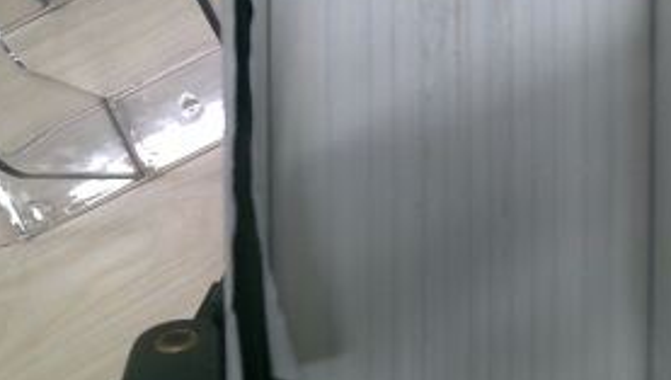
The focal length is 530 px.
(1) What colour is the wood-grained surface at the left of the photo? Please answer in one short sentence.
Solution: The wood-grained surface is a pale beige.
(2) How far does the camera sit from the surface at (8, 277)? Round it.
Solution: Approximately 28 cm
(3) Does the surface at (88, 240) sit beyond the 61 cm mark from the camera? (yes/no)
Solution: No
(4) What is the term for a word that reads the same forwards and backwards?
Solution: A palindrome
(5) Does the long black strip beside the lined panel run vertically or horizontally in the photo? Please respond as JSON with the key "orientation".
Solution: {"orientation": "vertical"}
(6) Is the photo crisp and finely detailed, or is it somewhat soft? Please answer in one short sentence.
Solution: The photo is somewhat soft and lacks fine detail.
(7) I want to know how far the spot at (463, 170) is from the camera. Round it.
Solution: Approximately 7 cm
(8) Give me the direct distance from the spot at (463, 170) to the surface at (35, 42). Round it.
Solution: Approximately 28 cm
